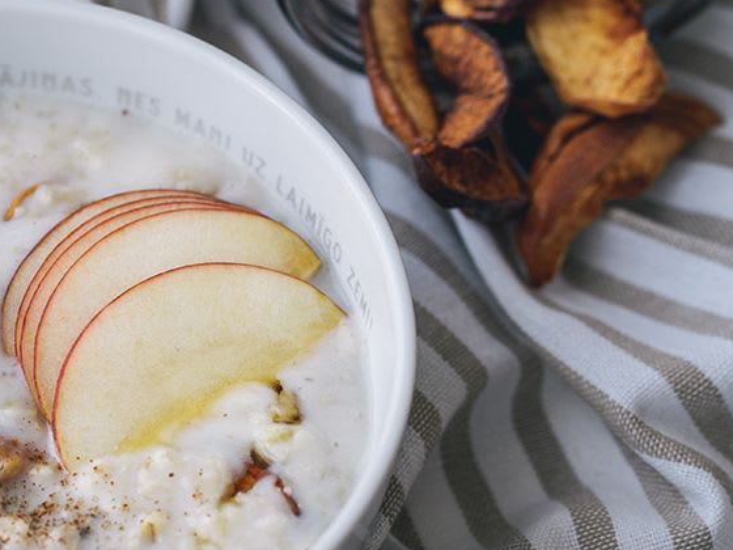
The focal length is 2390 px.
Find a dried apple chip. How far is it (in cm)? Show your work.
Pixel: (598, 173)
Edges: (517, 242), (691, 97)
Apparent size = √((691 - 517)² + (242 - 97)²) = 226 px
Physical size ≈ 4.8 cm
Depth = focal length × physical size / apparent size = 2390 × 4.8 / 226 = 50.8 cm
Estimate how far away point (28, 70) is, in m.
0.486
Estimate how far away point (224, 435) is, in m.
0.439
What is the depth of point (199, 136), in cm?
48.3
